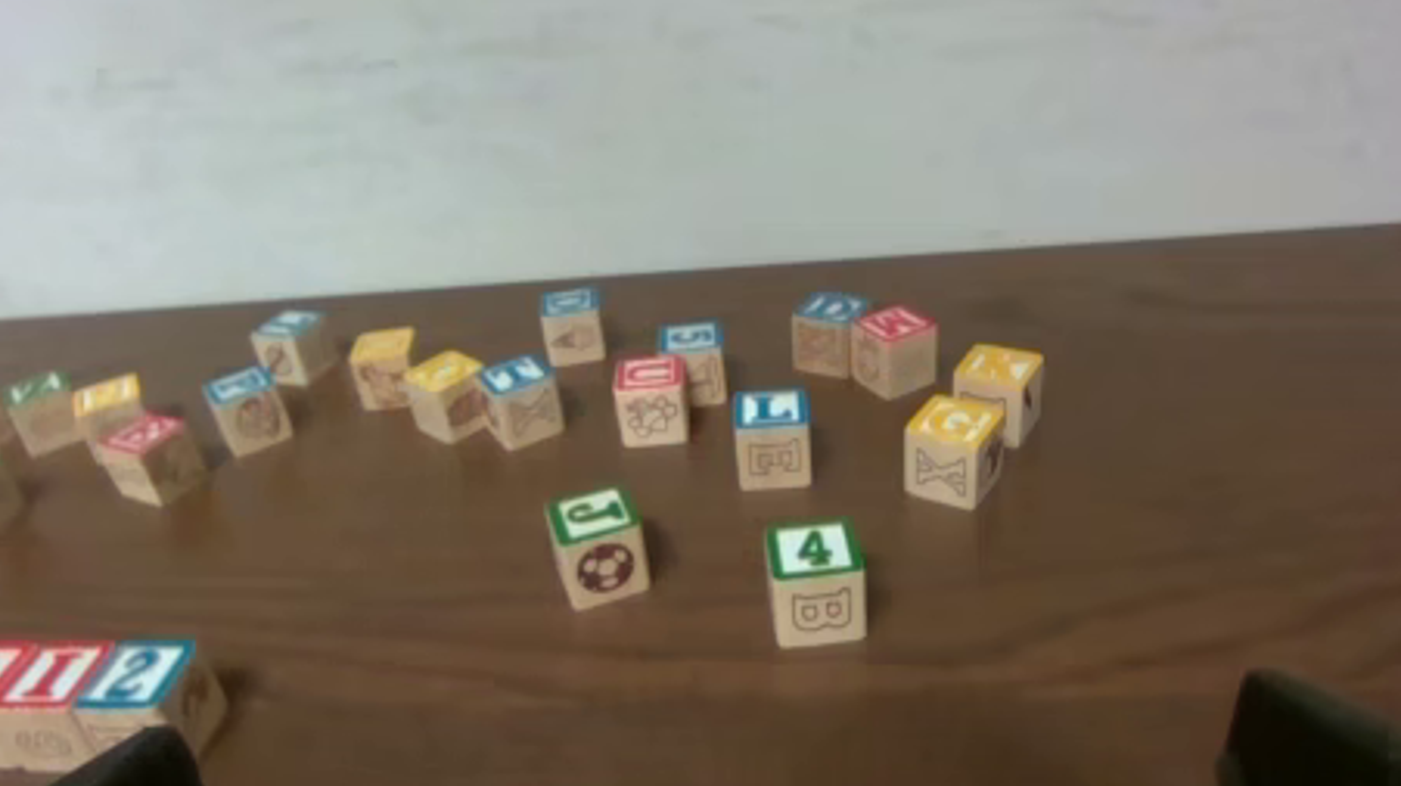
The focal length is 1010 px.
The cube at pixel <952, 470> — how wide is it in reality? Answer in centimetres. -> 3.6
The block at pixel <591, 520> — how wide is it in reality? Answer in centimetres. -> 3.0
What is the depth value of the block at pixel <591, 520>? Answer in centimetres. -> 36.4
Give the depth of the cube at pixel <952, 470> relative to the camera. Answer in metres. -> 0.386
